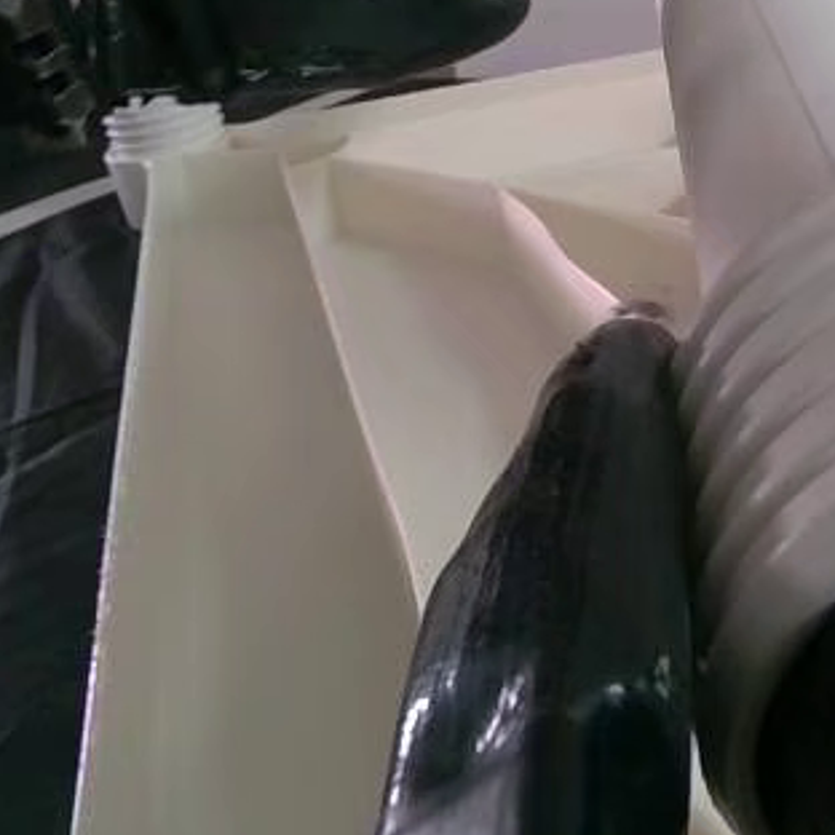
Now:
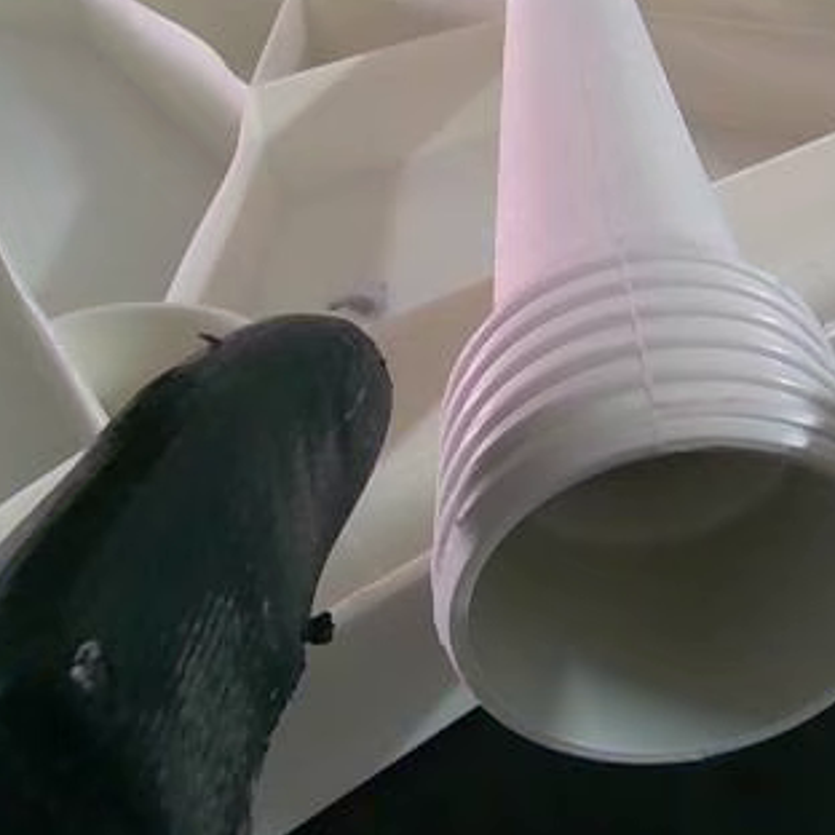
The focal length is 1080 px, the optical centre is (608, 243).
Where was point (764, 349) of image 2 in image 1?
moved
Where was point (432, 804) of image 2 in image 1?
out of view
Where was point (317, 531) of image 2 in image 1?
on the gripper
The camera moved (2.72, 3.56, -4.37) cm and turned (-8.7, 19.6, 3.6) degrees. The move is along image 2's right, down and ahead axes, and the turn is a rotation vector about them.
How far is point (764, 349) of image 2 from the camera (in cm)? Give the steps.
Match in image 1: it moved, so can't triangulate
Depth by eye ≈ 10.7 cm
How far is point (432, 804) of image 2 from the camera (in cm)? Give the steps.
Match in image 1: out of view, so can't triangulate
Depth by eye ≈ 15.2 cm
